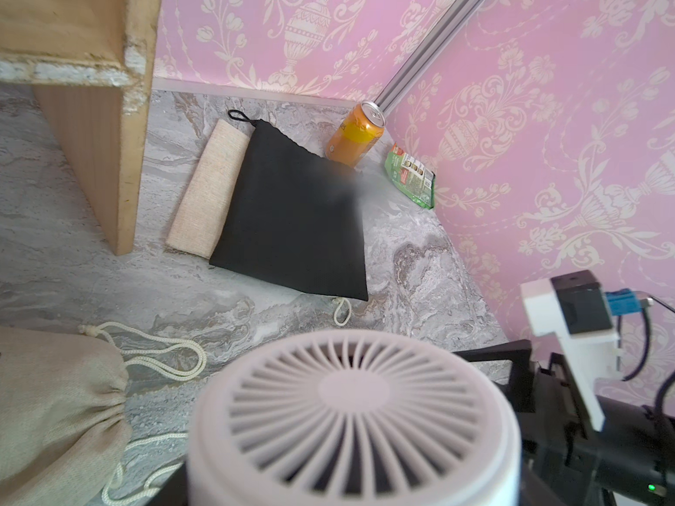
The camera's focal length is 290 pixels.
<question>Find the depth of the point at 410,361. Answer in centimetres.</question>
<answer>8.3 cm</answer>
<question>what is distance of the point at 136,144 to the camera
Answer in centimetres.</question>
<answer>19.6 cm</answer>
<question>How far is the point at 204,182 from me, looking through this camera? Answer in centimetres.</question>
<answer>38.5 cm</answer>
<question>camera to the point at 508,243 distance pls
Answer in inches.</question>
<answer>26.3 in</answer>
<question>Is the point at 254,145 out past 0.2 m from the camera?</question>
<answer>yes</answer>
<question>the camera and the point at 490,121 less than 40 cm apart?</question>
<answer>no</answer>
